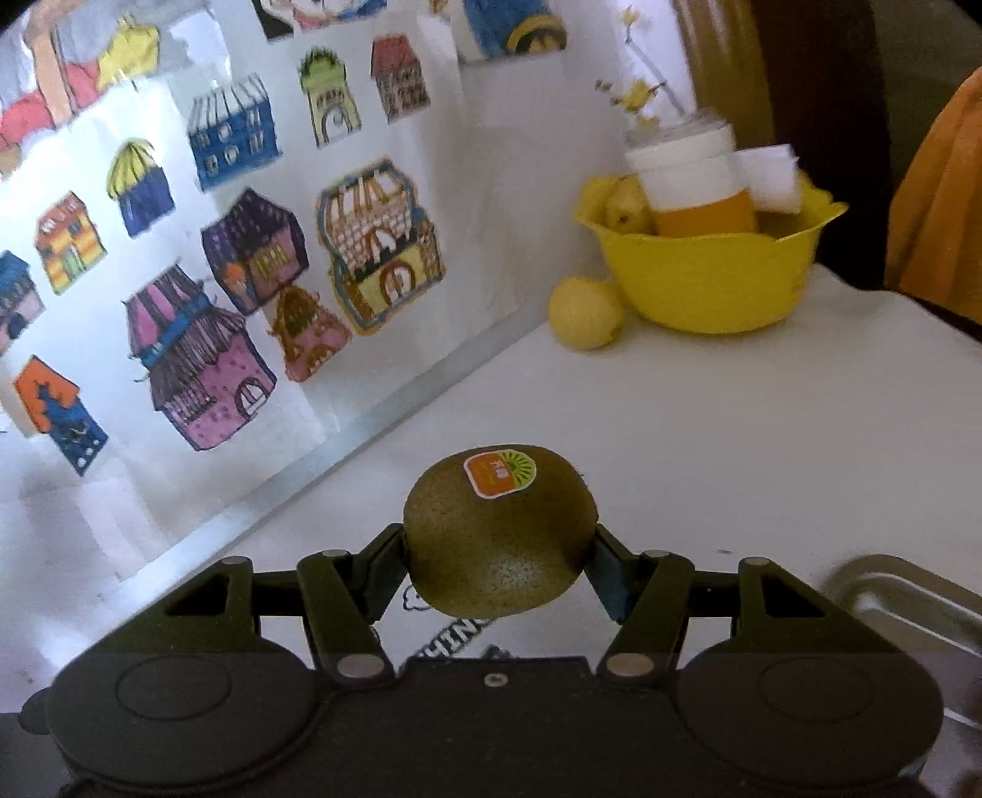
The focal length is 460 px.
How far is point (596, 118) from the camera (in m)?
0.343
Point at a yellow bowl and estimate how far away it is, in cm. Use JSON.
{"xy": [734, 281], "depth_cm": 26.0}
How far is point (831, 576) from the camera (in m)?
0.158
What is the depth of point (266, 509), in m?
0.305
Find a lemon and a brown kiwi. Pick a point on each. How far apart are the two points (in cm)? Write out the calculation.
Lemon: pixel (584, 309), depth ≈ 32.5 cm
Brown kiwi: pixel (506, 555), depth ≈ 11.3 cm
Difference in the image plane ≈ 13.2 cm
Depth difference = 32.5 - 11.3 = 21.2 cm
Straight-line distance = sqrt(difference in the image plane^2 + depth difference^2) = sqrt(13.2^2 + 21.2^2) = 25.0 cm
